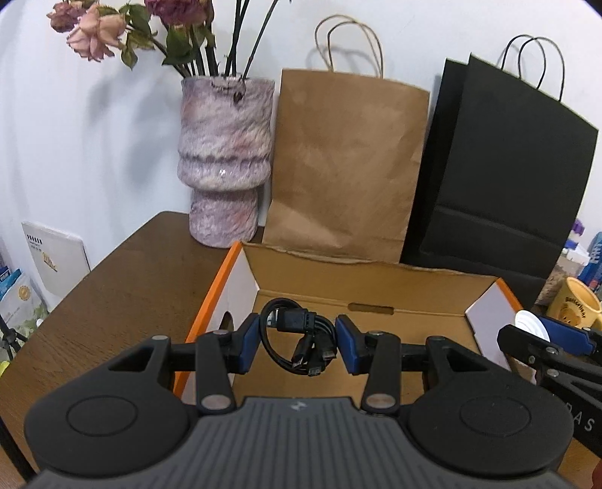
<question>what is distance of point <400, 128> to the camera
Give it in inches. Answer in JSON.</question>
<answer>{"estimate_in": 12.5}</answer>
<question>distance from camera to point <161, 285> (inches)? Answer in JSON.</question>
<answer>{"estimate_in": 12.3}</answer>
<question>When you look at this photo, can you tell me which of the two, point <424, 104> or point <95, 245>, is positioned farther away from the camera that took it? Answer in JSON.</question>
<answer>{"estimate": "point <95, 245>"}</answer>
